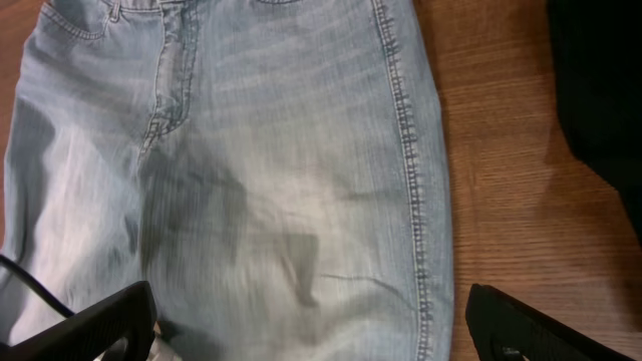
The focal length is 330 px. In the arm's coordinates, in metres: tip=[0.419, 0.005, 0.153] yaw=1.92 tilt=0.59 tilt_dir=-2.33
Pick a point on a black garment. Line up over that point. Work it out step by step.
Black garment: at (596, 26)
Spot straight below the gripper: (378, 244)
Error right in the picture ≈ 0.134 m
Error up in the picture ≈ 0.136 m
Picture right, in the arm's axes = (cos(yaw), sin(yaw)) = (cos(1.92), sin(1.92)) = (-0.342, 0.940)
Picture up, in the arm's axes = (-sin(yaw), cos(yaw)) = (-0.940, -0.342)
Move = error right × picture right + error up × picture up = 0.134 × (-0.342, 0.940) + 0.136 × (-0.940, -0.342) = (-0.174, 0.079) m
New position = tip + move = (0.419, 0.005) + (-0.174, 0.079) = (0.245, 0.084) m
Distance to move = √((-0.174)² + 0.079²) = 0.191 m
Lined up to begin with (within 0.02 m)? 0.191 ≥ 0.02, so no
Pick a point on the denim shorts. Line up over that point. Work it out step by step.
Denim shorts: at (226, 165)
Spot straight below the gripper: (378, 244)
Error right in the picture ≈ -0.137 m
Error up in the picture ≈ 0.065 m
Picture right, in the arm's axes = (cos(yaw), sin(yaw)) = (cos(1.92), sin(1.92)) = (-0.342, 0.940)
Picture up, in the arm's axes = (-sin(yaw), cos(yaw)) = (-0.940, -0.342)
Move = error right × picture right + error up × picture up = -0.137 × (-0.342, 0.940) + 0.065 × (-0.940, -0.342) = (-0.014, -0.151) m
New position = tip + move = (0.419, 0.005) + (-0.014, -0.151) = (0.405, -0.146) m
Distance to move = √((-0.014)² + (-0.151)²) = 0.152 m
Lined up to begin with (within 0.02 m)? 0.152 ≥ 0.02, so no
